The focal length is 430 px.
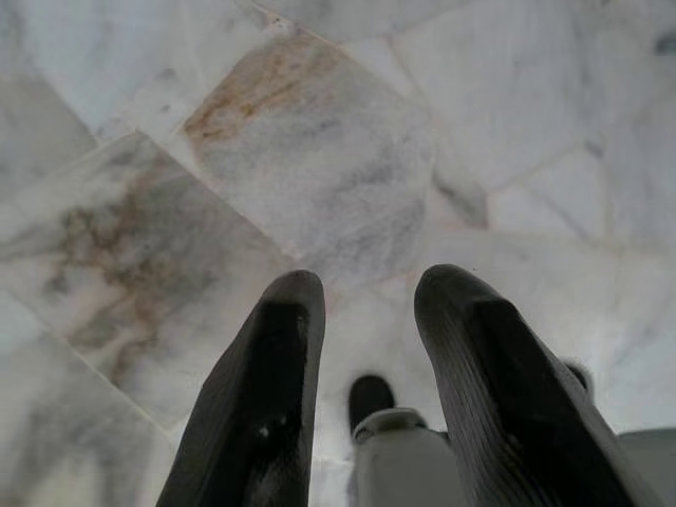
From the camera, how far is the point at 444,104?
72.3 centimetres

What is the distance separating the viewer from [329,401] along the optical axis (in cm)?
64.4

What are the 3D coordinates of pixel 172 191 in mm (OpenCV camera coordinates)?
(-275, -101, 689)

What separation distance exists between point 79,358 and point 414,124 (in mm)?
646

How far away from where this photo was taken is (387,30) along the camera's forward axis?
29.17 inches

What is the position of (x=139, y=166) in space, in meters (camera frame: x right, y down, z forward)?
(-0.331, -0.144, 0.694)

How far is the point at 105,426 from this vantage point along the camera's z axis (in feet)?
2.079

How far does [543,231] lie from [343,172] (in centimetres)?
33.9

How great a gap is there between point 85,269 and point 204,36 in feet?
1.433

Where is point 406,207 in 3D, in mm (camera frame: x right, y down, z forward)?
(102, -76, 693)

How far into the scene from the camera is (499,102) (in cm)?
72.9

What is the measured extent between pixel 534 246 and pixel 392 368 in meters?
0.303

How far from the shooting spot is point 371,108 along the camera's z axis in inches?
28.24

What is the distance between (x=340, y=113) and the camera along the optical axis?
2.342ft

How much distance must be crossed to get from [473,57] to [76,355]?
809mm

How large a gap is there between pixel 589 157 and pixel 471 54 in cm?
26.9

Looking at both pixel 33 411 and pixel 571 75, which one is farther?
pixel 571 75

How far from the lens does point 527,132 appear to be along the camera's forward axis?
28.44 inches

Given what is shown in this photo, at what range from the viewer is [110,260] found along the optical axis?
671 mm
